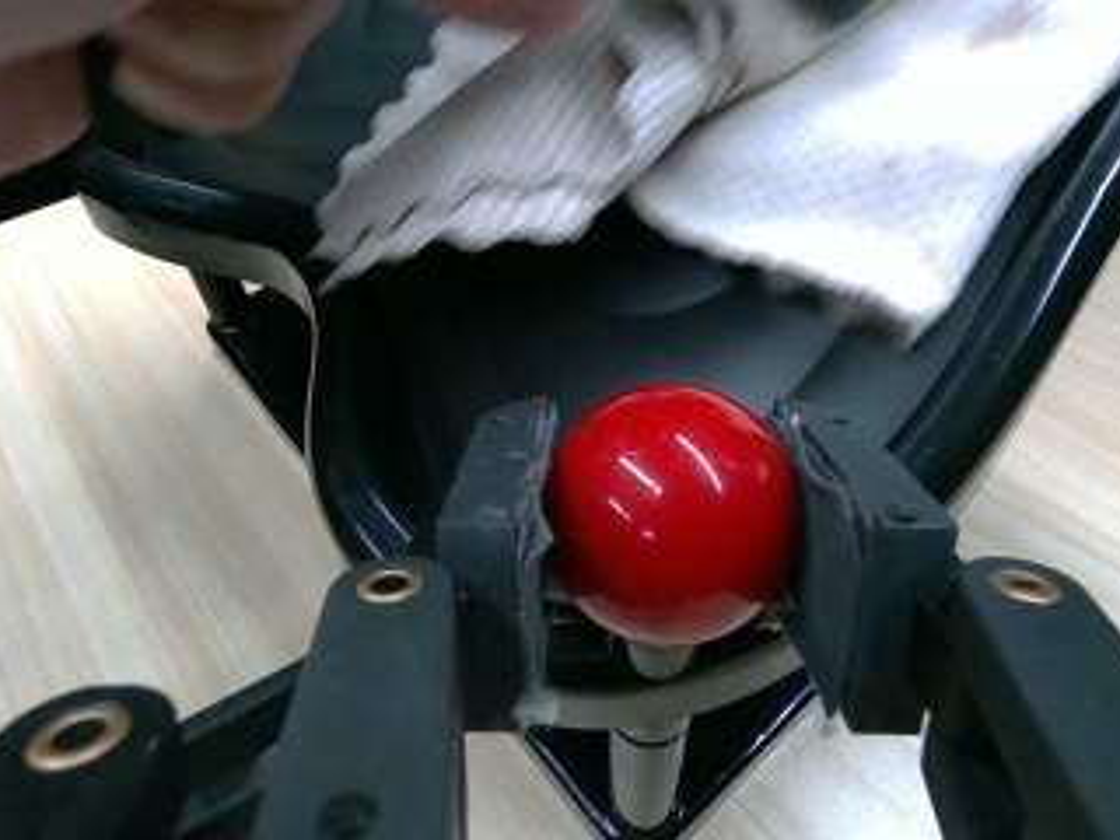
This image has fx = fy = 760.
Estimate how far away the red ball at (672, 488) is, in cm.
9.2
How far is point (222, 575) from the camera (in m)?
0.25
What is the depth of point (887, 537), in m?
0.07
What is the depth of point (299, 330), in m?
0.32
